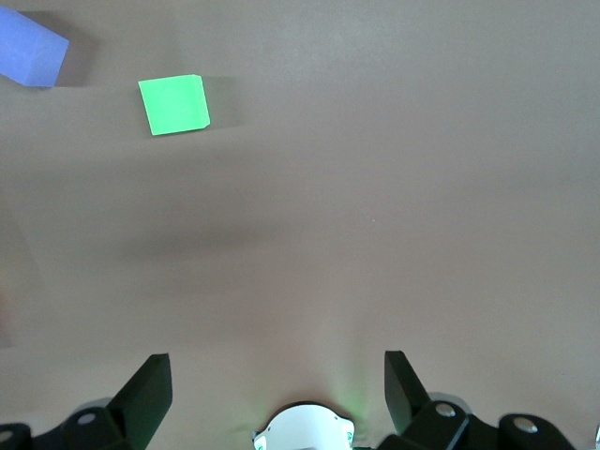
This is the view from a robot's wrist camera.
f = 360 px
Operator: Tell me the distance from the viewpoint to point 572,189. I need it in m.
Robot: 0.568 m.
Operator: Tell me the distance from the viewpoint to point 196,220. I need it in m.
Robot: 0.522 m.
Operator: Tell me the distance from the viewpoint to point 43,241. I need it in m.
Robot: 0.509 m.
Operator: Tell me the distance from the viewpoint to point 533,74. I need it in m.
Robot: 0.500 m.
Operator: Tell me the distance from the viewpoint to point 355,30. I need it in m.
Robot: 0.458 m.
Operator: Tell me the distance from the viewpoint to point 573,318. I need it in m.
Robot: 0.662 m.
